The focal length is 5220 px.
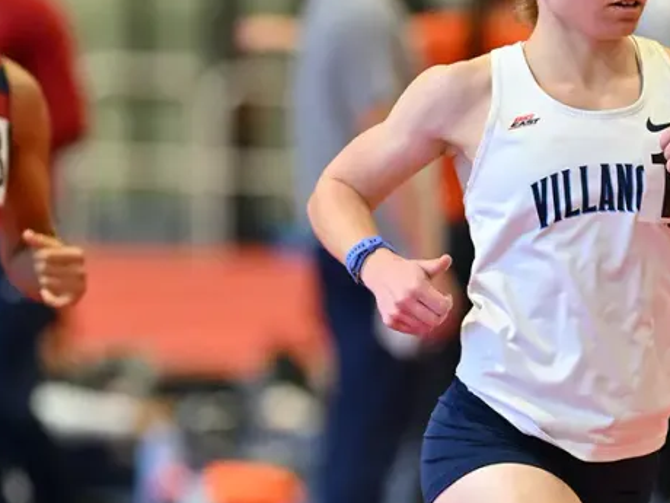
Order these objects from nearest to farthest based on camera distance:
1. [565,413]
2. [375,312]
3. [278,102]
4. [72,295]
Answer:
[565,413]
[72,295]
[375,312]
[278,102]

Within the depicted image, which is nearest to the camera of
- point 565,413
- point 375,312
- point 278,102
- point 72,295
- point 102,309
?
point 565,413

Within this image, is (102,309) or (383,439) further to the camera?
(102,309)

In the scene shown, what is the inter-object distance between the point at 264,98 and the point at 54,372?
82.1 ft

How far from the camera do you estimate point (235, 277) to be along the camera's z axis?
144 ft

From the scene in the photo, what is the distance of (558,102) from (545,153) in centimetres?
14

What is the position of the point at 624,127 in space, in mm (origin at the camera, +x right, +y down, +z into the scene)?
(500, -214, 9015)

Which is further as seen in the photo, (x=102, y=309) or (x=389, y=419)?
(x=102, y=309)

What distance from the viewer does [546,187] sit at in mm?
8948

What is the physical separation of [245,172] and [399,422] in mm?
30321

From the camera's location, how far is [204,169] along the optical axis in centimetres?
4740

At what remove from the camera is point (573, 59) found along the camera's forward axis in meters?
9.16

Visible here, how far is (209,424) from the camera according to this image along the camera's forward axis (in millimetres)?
24262

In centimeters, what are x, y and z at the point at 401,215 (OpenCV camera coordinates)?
(20, -11, 1586)

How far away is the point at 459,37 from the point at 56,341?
2328 millimetres

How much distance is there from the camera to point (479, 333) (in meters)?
9.15

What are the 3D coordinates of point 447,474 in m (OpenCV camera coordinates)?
(0.20, 0.39, 9.04)

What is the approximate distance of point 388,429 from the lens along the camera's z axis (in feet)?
54.2

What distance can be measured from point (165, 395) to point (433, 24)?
19.3ft

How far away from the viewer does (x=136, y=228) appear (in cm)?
5324

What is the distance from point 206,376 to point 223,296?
15481mm

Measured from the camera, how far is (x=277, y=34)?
2218cm

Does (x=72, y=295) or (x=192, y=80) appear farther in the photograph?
(x=192, y=80)
